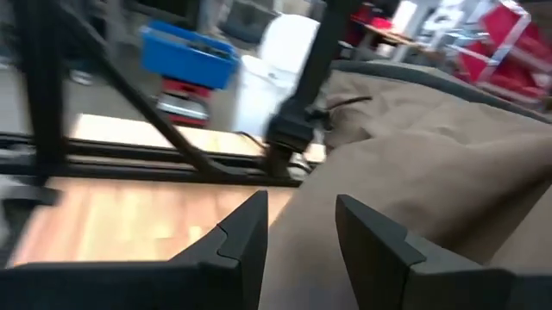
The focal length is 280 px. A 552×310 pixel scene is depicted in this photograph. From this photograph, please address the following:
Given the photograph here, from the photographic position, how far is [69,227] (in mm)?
353

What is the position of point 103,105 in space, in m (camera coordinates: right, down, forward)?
(-1.179, -0.346, 1.869)

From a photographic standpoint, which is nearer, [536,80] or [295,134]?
[295,134]

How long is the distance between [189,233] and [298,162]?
0.286 m

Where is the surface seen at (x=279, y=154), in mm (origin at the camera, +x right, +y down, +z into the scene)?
(3, -4, 525)

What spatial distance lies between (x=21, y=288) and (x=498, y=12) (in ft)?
11.252

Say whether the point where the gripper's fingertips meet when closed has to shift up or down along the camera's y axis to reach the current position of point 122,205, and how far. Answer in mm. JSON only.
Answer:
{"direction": "down", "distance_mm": 53}

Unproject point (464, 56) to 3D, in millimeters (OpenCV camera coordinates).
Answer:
(1808, -971, 2674)

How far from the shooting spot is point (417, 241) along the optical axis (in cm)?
6.8

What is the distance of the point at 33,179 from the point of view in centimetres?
38.8

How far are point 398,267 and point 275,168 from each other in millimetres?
481

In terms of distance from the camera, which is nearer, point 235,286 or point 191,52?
point 235,286

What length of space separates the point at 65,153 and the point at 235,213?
17.23 inches

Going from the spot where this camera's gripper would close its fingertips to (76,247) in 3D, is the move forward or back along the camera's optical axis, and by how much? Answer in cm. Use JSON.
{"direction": "forward", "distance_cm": 22.7}

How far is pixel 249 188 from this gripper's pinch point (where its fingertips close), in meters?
0.434

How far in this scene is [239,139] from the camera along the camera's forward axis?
66.2cm

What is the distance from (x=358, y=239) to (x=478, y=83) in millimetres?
3187

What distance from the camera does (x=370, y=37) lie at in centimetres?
393.0

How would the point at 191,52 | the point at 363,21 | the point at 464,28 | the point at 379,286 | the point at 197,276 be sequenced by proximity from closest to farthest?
the point at 197,276, the point at 379,286, the point at 191,52, the point at 464,28, the point at 363,21

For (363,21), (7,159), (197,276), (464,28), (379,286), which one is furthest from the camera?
(363,21)

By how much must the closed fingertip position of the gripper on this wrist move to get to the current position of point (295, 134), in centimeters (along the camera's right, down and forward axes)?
(2.0, -5.6, 36.6)

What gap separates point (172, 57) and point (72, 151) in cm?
140.7

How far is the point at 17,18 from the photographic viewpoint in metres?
0.291

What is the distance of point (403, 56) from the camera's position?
346.5cm

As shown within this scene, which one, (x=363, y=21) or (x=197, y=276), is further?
(x=363, y=21)

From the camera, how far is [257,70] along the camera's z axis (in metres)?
1.672

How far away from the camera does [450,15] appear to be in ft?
9.511
